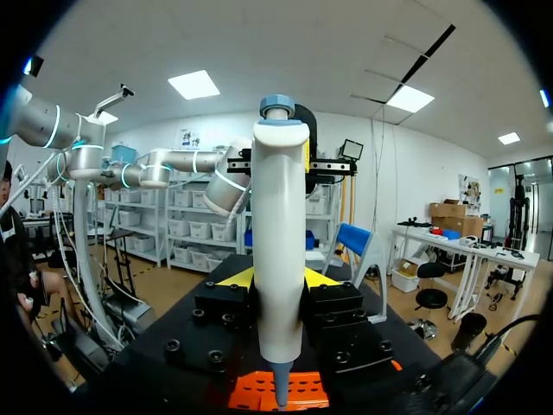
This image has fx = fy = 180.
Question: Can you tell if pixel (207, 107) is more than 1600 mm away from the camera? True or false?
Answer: true

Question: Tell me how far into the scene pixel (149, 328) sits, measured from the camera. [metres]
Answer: about 0.282 m

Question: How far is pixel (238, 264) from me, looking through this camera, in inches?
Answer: about 35.6 in

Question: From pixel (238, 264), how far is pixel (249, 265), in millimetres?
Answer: about 56 mm

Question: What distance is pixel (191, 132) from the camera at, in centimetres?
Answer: about 283.9 cm

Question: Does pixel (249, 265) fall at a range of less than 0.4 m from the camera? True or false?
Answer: false

